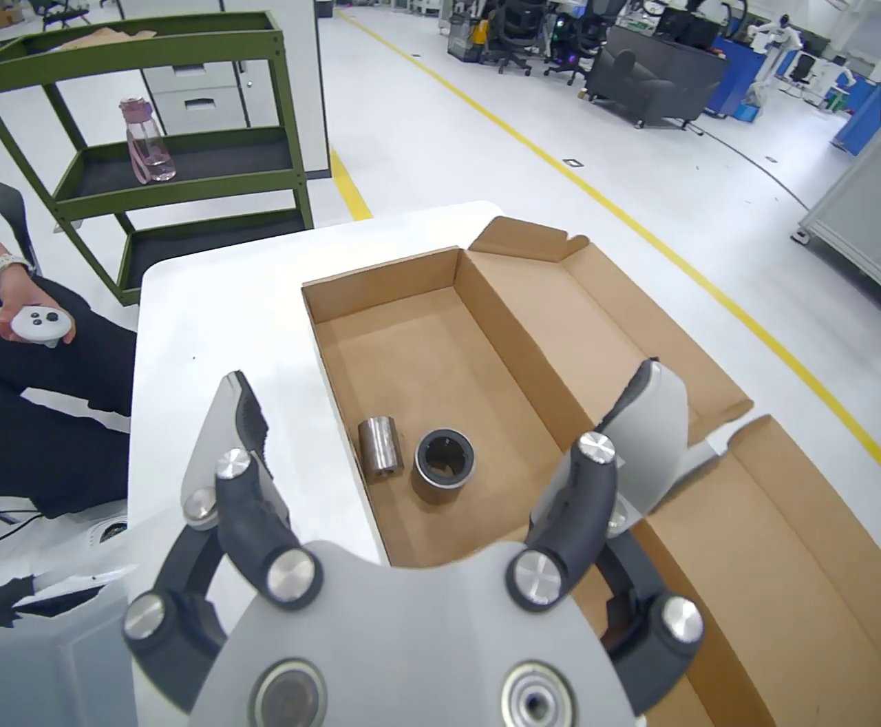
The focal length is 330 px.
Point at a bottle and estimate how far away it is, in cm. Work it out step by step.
Pixel: (146, 140)
Endpoints: (128, 148), (160, 135)
Size in the image = √((160 - 128)² + (148 - 135)²) = 35 px
Physical size ≈ 9.3 cm
Distance from the camera = focal length · physical size / size in the image = 330 · 9.3 / 35 = 87.7 cm
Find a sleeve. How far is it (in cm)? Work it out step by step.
Pixel: (380, 447)
Endpoints: (375, 416), (383, 476)
Size in the image = √((383 - 375)² + (476 - 416)²) = 61 px
Physical size ≈ 5.6 cm
Distance from the camera = focal length · physical size / size in the image = 330 · 5.6 / 61 = 30.3 cm
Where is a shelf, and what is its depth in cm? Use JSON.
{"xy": [138, 49], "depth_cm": 59.8}
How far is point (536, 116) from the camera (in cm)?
253.0
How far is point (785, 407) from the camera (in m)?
1.103
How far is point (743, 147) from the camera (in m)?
2.660
